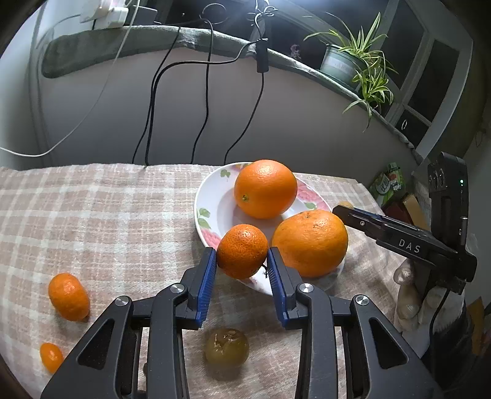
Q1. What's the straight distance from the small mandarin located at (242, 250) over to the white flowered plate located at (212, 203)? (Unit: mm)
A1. Roughly 92 millimetres

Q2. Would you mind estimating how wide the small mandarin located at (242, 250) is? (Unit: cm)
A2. Roughly 3.1 centimetres

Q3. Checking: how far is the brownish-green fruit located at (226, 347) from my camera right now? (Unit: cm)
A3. Roughly 10.1 centimetres

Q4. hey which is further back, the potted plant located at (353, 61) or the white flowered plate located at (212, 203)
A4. The potted plant

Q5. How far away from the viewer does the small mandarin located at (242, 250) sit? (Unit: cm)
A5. Roughly 11.1 centimetres

